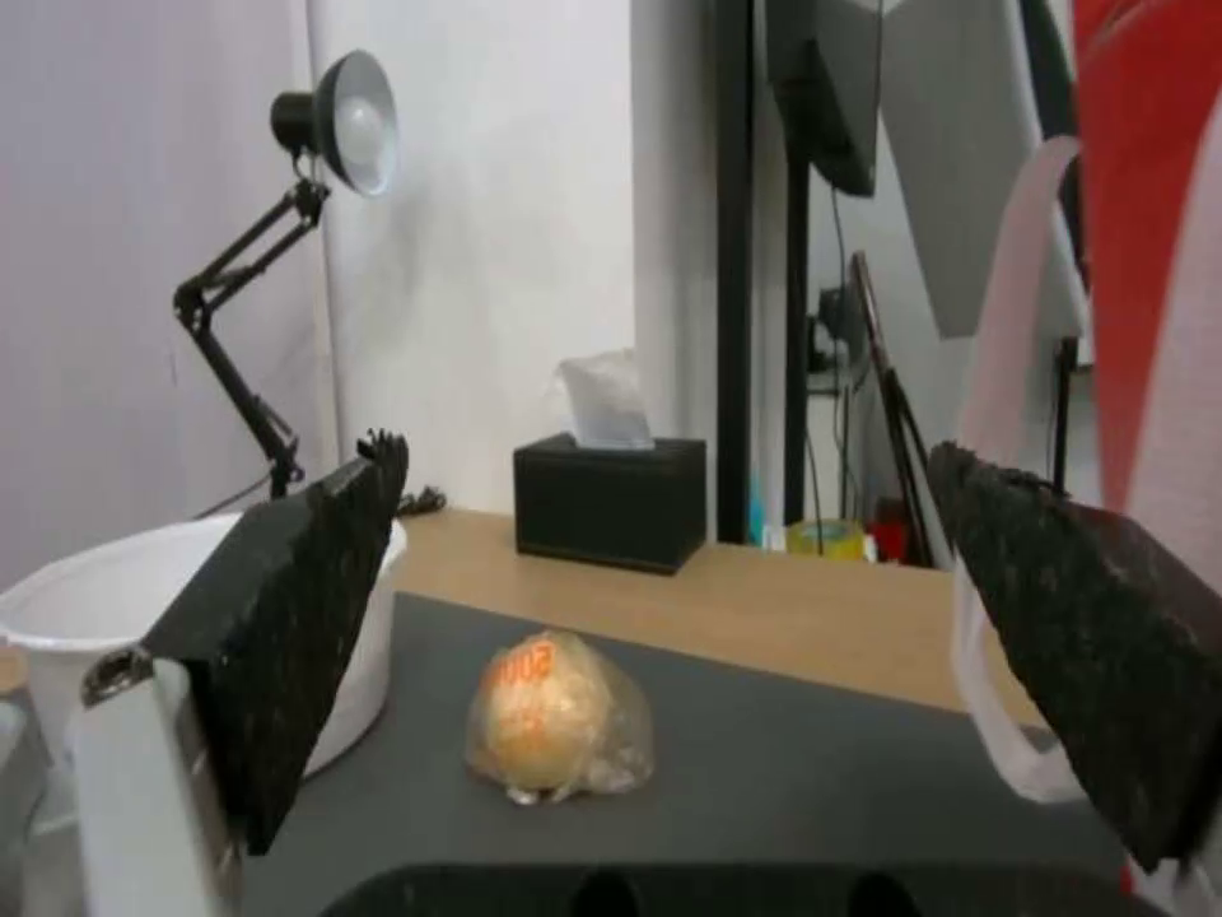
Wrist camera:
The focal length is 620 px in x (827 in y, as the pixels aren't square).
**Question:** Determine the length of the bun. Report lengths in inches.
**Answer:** 4.4

